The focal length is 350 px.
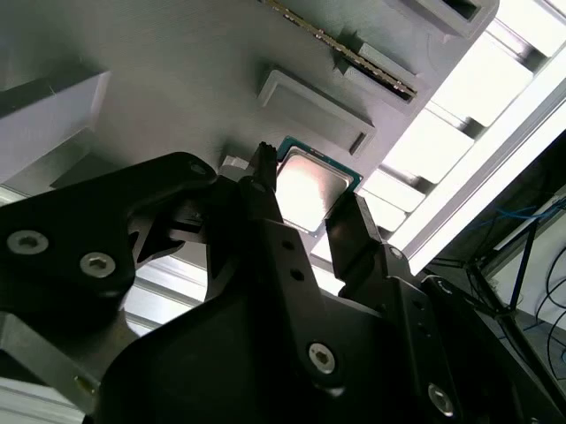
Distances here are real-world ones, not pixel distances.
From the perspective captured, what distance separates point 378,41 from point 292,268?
12.4 cm

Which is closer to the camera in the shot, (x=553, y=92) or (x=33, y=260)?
(x=33, y=260)

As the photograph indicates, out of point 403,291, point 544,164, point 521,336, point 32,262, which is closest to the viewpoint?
point 32,262

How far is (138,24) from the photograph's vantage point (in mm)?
156

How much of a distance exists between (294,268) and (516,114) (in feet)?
0.56

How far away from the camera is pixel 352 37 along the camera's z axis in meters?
0.16

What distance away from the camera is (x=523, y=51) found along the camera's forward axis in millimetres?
167

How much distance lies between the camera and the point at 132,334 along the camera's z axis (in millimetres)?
68

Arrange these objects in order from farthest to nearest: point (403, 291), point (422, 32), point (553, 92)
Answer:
point (553, 92), point (422, 32), point (403, 291)

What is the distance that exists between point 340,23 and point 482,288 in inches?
45.71

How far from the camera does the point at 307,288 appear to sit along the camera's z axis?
8.0 cm

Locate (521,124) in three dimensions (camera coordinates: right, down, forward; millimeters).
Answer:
(128, -45, 185)

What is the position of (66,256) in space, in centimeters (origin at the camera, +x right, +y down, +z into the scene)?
(-4.1, 0.9, 6.6)

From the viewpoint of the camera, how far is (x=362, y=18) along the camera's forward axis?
6.02 inches

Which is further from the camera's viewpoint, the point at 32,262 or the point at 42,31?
the point at 42,31

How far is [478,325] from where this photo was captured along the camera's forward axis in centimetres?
10.2

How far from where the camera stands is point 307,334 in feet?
0.22

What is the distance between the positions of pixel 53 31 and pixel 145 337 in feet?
0.53

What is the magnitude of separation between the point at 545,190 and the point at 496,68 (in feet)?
3.70

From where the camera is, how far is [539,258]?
1142 mm

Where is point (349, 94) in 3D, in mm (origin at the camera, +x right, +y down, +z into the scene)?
(33, -56, 170)

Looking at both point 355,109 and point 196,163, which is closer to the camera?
point 196,163

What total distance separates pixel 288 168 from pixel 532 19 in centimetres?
13.3
